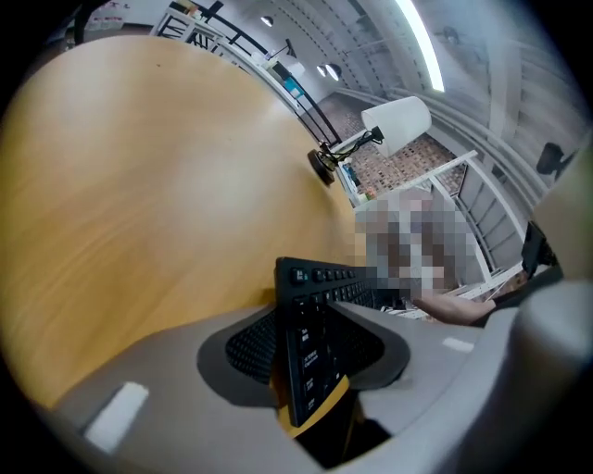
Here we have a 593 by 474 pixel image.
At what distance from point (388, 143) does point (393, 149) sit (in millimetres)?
30

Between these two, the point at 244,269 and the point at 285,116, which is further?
the point at 285,116

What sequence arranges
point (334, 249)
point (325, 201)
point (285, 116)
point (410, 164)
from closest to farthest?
1. point (334, 249)
2. point (325, 201)
3. point (285, 116)
4. point (410, 164)

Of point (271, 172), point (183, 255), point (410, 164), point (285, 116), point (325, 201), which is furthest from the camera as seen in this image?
point (410, 164)

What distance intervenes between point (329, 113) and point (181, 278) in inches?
229.99

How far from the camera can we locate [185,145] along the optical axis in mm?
94

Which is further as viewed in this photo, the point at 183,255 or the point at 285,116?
the point at 285,116

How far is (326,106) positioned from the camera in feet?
13.846

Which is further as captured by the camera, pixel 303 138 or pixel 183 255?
pixel 303 138

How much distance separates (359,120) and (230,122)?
421.1 cm

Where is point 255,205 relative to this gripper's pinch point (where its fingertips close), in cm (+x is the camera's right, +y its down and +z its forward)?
(-5.5, -8.6, 3.4)

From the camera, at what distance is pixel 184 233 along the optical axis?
0.251 feet

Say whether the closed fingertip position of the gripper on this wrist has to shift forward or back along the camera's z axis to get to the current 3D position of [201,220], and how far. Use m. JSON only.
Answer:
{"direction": "back", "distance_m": 0.021}

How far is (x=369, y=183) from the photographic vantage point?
2.084m

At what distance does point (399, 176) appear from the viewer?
1778 millimetres

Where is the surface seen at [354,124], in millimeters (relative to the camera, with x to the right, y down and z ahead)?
(1420, -2855, 2902)

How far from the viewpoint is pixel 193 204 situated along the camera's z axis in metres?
0.088

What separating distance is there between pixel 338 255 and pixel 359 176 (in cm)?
244.9

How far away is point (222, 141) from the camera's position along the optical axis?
138 mm

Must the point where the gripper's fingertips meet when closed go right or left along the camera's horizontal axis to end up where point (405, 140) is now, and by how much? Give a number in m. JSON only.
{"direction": "right", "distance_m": 0.298}

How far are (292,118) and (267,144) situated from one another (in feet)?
1.783

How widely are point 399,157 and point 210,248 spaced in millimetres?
2790

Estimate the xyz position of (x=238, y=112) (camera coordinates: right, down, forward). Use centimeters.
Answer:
(-10.9, -22.2, 19.2)

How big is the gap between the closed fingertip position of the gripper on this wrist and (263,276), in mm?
43

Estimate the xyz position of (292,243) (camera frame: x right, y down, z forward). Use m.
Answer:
(-0.008, 0.011, 0.170)

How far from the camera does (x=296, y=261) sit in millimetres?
107

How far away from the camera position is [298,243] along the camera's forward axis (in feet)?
0.595
